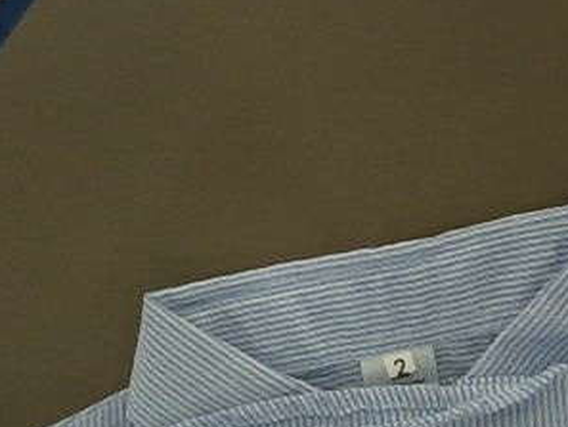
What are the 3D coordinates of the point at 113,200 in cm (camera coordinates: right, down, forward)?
(-5.8, -0.5, 30.5)

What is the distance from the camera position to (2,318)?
12.21 inches

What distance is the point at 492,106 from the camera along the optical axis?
0.976 ft

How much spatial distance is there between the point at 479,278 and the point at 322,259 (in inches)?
2.07

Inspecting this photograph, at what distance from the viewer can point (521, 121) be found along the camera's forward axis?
29.7 centimetres

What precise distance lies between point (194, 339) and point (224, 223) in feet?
0.135

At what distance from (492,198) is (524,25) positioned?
58 millimetres

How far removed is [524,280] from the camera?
0.290 m

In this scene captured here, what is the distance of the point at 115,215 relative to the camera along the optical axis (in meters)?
0.306

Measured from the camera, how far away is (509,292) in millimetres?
291

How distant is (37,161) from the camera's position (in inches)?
12.08

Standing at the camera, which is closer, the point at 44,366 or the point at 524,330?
the point at 524,330

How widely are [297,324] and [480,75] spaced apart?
0.341 feet

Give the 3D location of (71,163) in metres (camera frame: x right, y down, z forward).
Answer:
(-0.073, -0.017, 0.306)

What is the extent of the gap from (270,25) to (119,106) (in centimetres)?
5.8

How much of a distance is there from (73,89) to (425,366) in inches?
5.97

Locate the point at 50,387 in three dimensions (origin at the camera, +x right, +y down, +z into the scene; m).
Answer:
(-0.081, 0.061, 0.309)

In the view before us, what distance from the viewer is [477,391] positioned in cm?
28.7

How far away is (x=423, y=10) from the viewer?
0.298m

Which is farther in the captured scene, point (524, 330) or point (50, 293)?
point (50, 293)
